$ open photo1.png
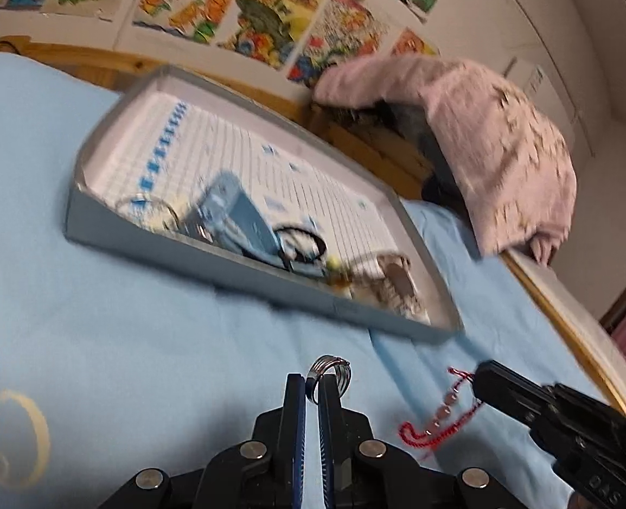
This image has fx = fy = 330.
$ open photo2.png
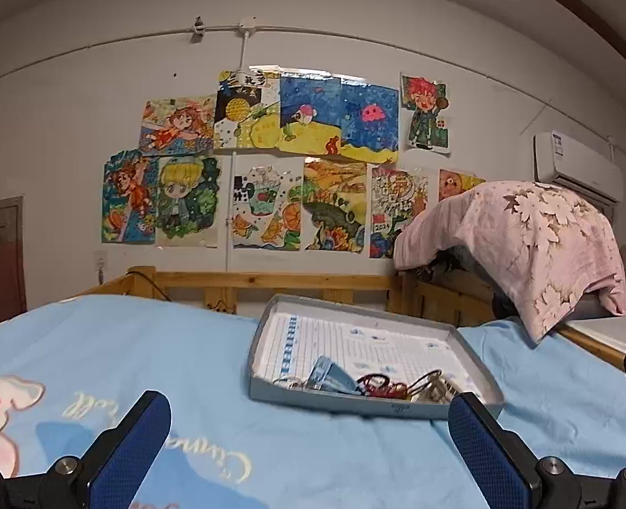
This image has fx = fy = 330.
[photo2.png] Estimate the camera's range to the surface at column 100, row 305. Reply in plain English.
The camera is separated from the surface at column 100, row 305 by 43.6 centimetres.
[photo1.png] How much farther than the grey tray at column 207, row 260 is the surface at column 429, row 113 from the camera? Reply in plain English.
Relative to the camera, the surface at column 429, row 113 is deeper than the grey tray at column 207, row 260 by 43.5 centimetres.
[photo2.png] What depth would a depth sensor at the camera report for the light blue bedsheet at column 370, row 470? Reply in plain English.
By my estimate, the light blue bedsheet at column 370, row 470 is 27.8 centimetres from the camera.
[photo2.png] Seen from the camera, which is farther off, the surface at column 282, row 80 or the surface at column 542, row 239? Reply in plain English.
Comparing the surface at column 282, row 80 with the surface at column 542, row 239, the object at greater depth is the surface at column 282, row 80.
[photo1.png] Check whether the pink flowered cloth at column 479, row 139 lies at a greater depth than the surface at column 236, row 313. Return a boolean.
True
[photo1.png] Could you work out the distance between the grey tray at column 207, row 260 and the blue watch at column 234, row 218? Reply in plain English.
The vector from the grey tray at column 207, row 260 to the blue watch at column 234, row 218 has a length of 3.3 centimetres.
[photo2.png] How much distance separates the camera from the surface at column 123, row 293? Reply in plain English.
From where the picture was taken, the surface at column 123, row 293 is about 101.0 centimetres away.
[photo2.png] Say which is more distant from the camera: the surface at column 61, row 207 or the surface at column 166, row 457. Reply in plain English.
Of the surface at column 61, row 207 and the surface at column 166, row 457, the one with the larger depth is the surface at column 61, row 207.
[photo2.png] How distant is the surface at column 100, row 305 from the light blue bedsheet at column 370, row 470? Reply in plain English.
Measured in 3D, the distance from the light blue bedsheet at column 370, row 470 to the surface at column 100, row 305 is 44.1 centimetres.
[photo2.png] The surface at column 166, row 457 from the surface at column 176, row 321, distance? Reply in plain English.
The surface at column 166, row 457 and the surface at column 176, row 321 are 22.4 centimetres apart.
